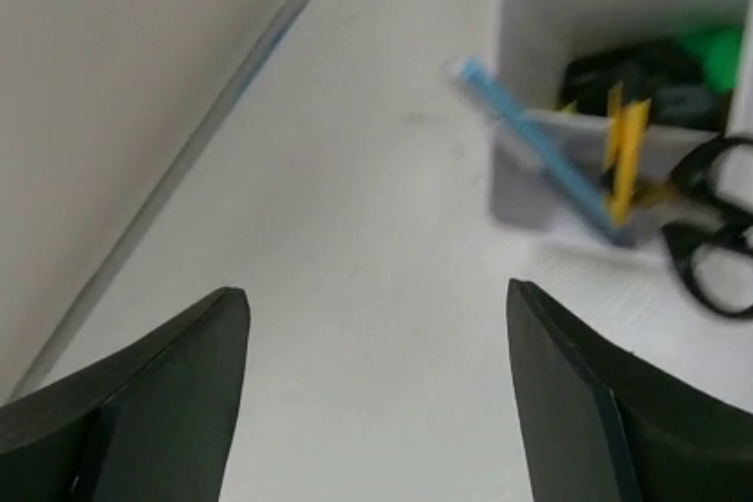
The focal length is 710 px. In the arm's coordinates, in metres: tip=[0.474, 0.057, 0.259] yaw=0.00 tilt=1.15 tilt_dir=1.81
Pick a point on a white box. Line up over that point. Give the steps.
White box: pixel (533, 194)
Spot straight below the gripper: (612, 333)
Gap right in the image ≈ -0.015 m
Gap up in the image ≈ 0.057 m
Image right, in the arm's axes = (cos(yaw), sin(yaw)) = (cos(0.00), sin(0.00)) = (1.000, 0.000)
Image up, in the arm's axes = (-sin(yaw), cos(yaw)) = (0.000, 1.000)
Move = gap right * image right + gap up * image up = -0.015 * (1.000, 0.000) + 0.057 * (0.000, 1.000) = (-0.015, 0.057) m
Goal = tip + move = (0.474, 0.057) + (-0.015, 0.057) = (0.459, 0.114) m
Distance to move = sqrt((-0.015)^2 + 0.057^2) = 0.059 m
Already lined up (within 0.02 m)? 0.059 >= 0.02, so no
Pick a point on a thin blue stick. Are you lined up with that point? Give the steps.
Thin blue stick: pixel (533, 140)
Spot straight below the gripper: (612, 333)
Gap right in the image ≈ -0.006 m
Gap up in the image ≈ 0.073 m
Image right, in the arm's axes = (cos(yaw), sin(yaw)) = (cos(0.00), sin(0.00)) = (1.000, 0.000)
Image up, in the arm's axes = (-sin(yaw), cos(yaw)) = (0.000, 1.000)
Move = gap right * image right + gap up * image up = -0.006 * (1.000, 0.000) + 0.073 * (0.000, 1.000) = (-0.006, 0.073) m
Goal = tip + move = (0.474, 0.057) + (-0.006, 0.073) = (0.468, 0.130) m
Distance to move = sqrt((-0.006)^2 + 0.073^2) = 0.073 m
Lined up (within 0.02 m)? 0.073 >= 0.02, so no
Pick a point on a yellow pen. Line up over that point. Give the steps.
Yellow pen: pixel (619, 149)
Spot straight below the gripper: (612, 333)
Gap right in the image ≈ 0.027 m
Gap up in the image ≈ 0.065 m
Image right, in the arm's axes = (cos(yaw), sin(yaw)) = (cos(0.00), sin(0.00)) = (1.000, 0.000)
Image up, in the arm's axes = (-sin(yaw), cos(yaw)) = (0.000, 1.000)
Move = gap right * image right + gap up * image up = 0.027 * (1.000, 0.000) + 0.065 * (0.000, 1.000) = (0.027, 0.065) m
Goal = tip + move = (0.474, 0.057) + (0.027, 0.065) = (0.501, 0.122) m
Distance to move = sqrt(0.027^2 + 0.065^2) = 0.070 m
Already lined up (within 0.02 m)? 0.070 >= 0.02, so no
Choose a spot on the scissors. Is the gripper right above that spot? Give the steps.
Scissors: pixel (728, 230)
Spot straight below the gripper: (612, 333)
Gap right in the image ≈ 0.062 m
Gap up in the image ≈ 0.030 m
Image right, in the arm's axes = (cos(yaw), sin(yaw)) = (cos(0.00), sin(0.00)) = (1.000, 0.000)
Image up, in the arm's axes = (-sin(yaw), cos(yaw)) = (0.000, 1.000)
Move = gap right * image right + gap up * image up = 0.062 * (1.000, 0.000) + 0.030 * (0.000, 1.000) = (0.062, 0.030) m
Goal = tip + move = (0.474, 0.057) + (0.062, 0.030) = (0.536, 0.087) m
Distance to move = sqrt(0.062^2 + 0.030^2) = 0.069 m
Lined up (within 0.02 m)? 0.069 >= 0.02, so no
